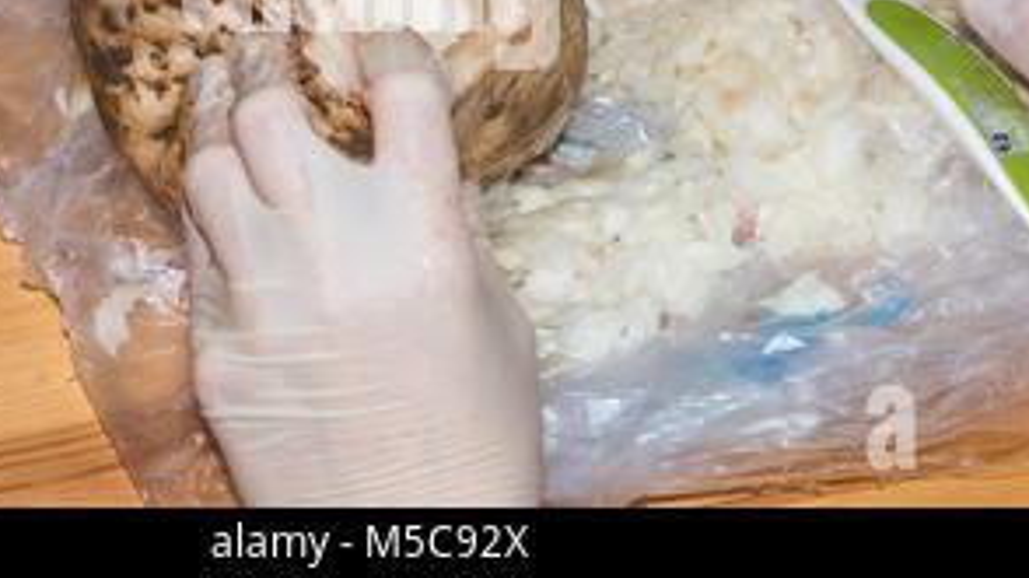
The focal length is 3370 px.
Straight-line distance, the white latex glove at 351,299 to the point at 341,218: 0.03 m.
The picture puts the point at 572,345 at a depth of 1.32 m.
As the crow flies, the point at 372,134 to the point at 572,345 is 0.14 m.
